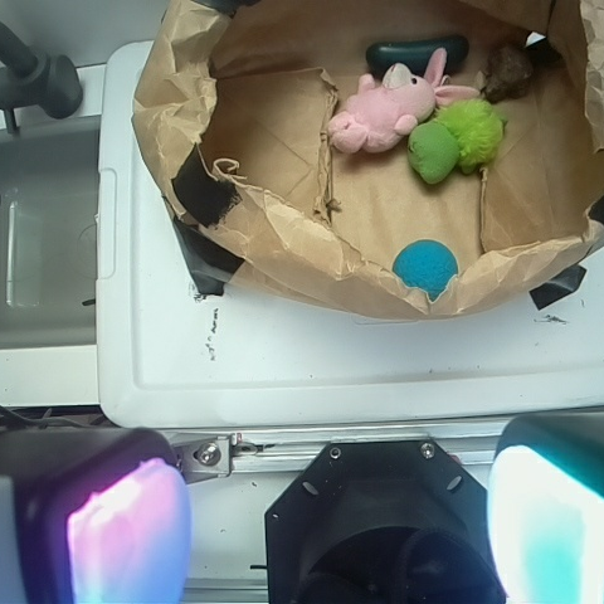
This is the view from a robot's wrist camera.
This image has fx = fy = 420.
Question: To tow the fuzzy green plush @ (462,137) toward the nearer side edge of the picture, do you pull it left?
A. yes B. no
Answer: B

Question: Cropping away the lower part of the picture bit by bit, which of the dark green cucumber-shaped toy or the blue ball is the last to remain?
A. the dark green cucumber-shaped toy B. the blue ball
Answer: A

